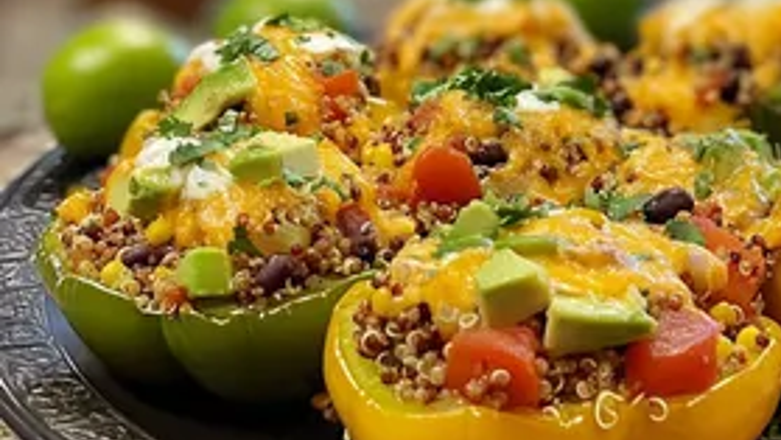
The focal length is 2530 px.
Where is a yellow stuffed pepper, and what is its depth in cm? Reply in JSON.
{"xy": [550, 368], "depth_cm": 50.4}
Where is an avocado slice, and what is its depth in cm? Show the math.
Pixel: (594, 323)
Opposite edges: (544, 329), (650, 318)
Span in pixels = sqrt((650 - 544)**2 + (329 - 318)**2) = 107 px
Physical span ~ 2.1 cm
Distance = focal length * physical span / span in pixels = 2530 * 2.1 / 107 = 49.7 cm
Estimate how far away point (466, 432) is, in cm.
49.5
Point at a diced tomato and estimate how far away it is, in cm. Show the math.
Pixel: (737, 262)
Opposite edges: (709, 220), (754, 298)
Span in pixels = sqrt((754 - 709)**2 + (298 - 220)**2) = 90 px
Physical span ~ 2.0 cm
Distance = focal length * physical span / span in pixels = 2530 * 2.0 / 90 = 56.2 cm
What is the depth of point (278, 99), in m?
0.598
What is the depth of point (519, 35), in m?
0.689
